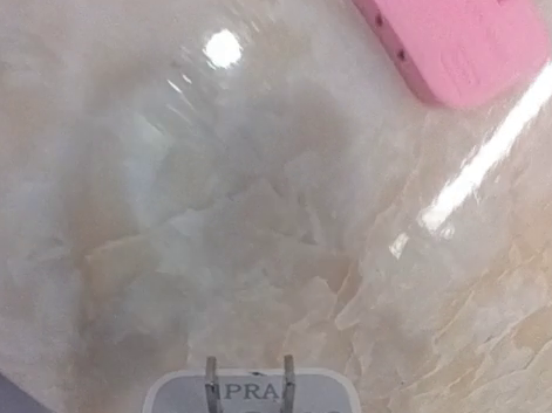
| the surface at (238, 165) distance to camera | 5.4 inches |
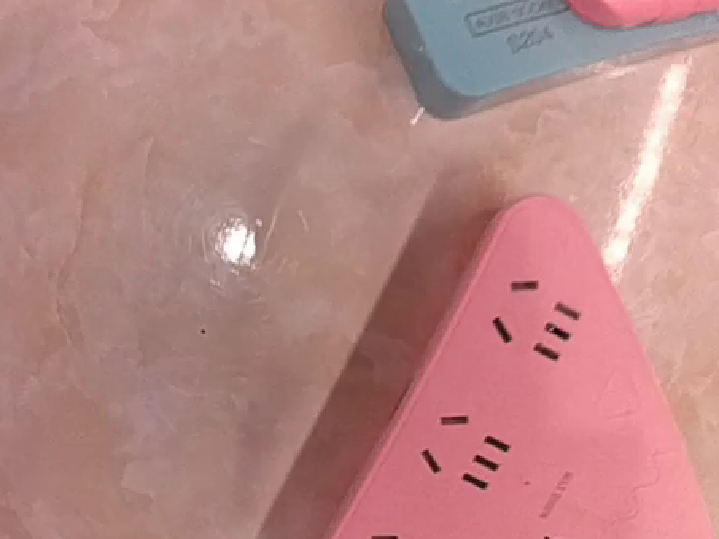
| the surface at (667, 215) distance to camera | 7.2 inches |
